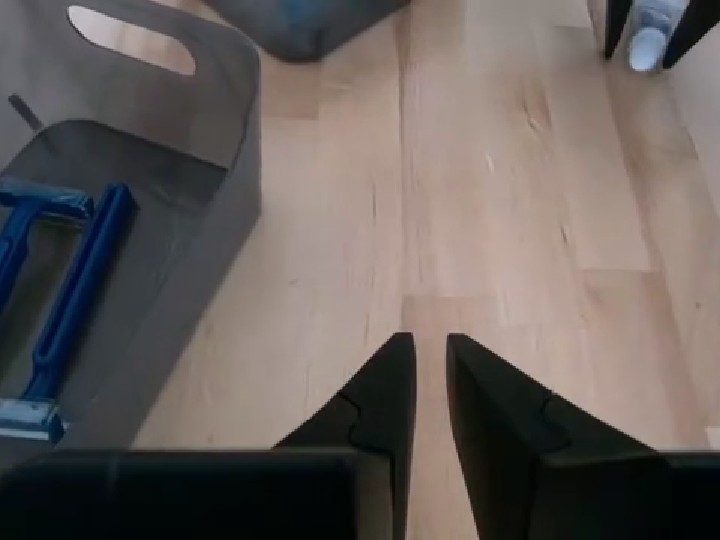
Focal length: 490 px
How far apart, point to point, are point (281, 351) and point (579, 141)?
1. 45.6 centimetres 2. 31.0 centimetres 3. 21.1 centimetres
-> 3
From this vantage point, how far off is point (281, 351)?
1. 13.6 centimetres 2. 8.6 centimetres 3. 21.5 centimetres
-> 3
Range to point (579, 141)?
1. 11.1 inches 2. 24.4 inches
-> 1
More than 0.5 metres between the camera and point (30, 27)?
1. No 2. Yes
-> 1
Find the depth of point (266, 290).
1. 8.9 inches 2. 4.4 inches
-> 1
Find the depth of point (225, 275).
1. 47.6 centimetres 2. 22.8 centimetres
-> 2
